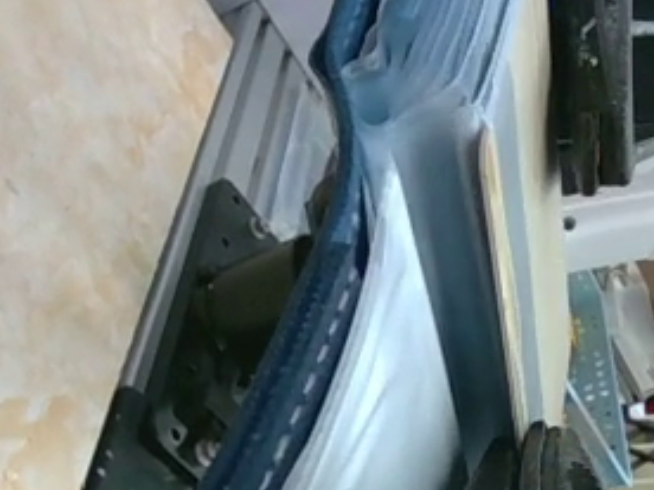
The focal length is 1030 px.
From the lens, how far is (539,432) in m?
0.133

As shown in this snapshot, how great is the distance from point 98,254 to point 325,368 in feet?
1.367

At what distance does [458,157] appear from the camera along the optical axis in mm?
106

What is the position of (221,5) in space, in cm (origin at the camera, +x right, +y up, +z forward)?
(-7.1, 17.2, 78.7)

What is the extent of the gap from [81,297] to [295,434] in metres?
0.396

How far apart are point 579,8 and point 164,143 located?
1.447 ft

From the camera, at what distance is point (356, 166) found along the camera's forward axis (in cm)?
10.7

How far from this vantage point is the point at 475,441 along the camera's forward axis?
0.410 feet

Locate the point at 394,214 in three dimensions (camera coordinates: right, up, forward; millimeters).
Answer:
(7, 3, 109)

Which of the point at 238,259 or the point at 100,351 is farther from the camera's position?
the point at 238,259

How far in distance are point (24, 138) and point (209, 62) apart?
0.217 m

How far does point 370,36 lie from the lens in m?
0.106

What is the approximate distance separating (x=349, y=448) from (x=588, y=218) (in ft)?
1.346

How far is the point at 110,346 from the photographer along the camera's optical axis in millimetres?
482

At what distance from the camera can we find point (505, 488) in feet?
0.368

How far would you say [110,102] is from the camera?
56.2 centimetres

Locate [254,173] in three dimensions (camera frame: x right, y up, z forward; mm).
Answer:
(-42, 44, 676)

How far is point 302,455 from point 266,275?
1.427 feet

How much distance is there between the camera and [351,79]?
105mm

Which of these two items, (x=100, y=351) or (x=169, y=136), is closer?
(x=100, y=351)
